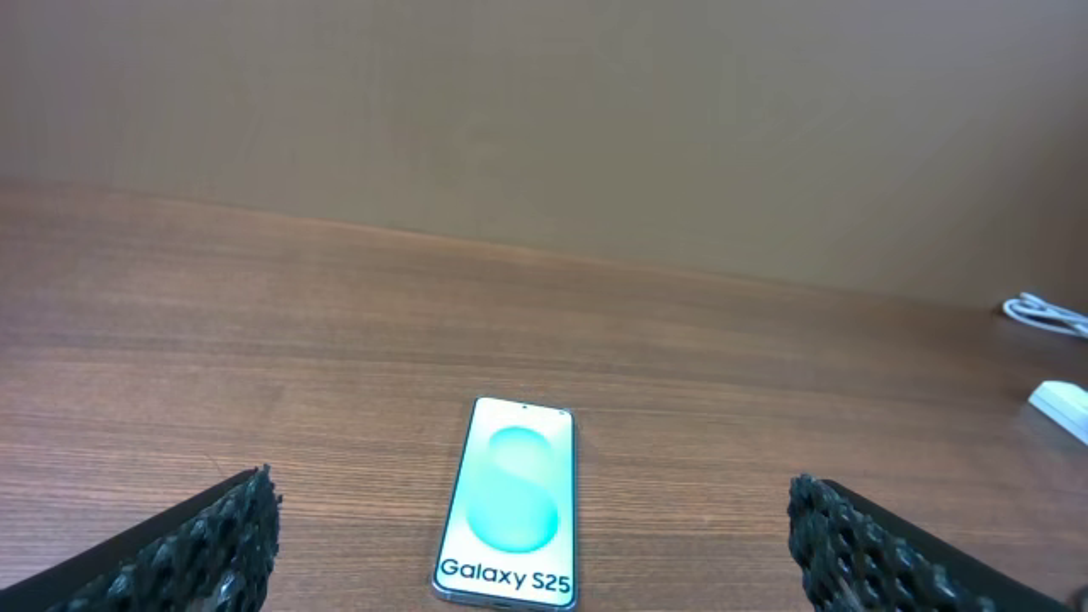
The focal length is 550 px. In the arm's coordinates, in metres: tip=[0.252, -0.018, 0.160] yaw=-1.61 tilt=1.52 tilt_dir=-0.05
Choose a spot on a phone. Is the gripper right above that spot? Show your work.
Phone: pixel (504, 566)
Where the gripper would land: below the picture
Offset right in the picture ≈ 0.015 m
Offset up in the picture ≈ 0.110 m
Picture right, in the arm's axes = (cos(yaw), sin(yaw)) = (cos(-1.61), sin(-1.61)) = (-0.039, -0.999)
Picture up, in the arm's axes = (-sin(yaw), cos(yaw)) = (0.999, -0.039)
Move = offset right × picture right + offset up × picture up = 0.015 × (-0.039, -0.999) + 0.110 × (0.999, -0.039) = (0.109, -0.019) m
New position = tip + move = (0.252, -0.018) + (0.109, -0.019) = (0.361, -0.037) m
Length of the move = √(0.109² + (-0.019)²) = 0.111 m
Lined up (within 0.02 m)? 0.111 ≥ 0.02, so no
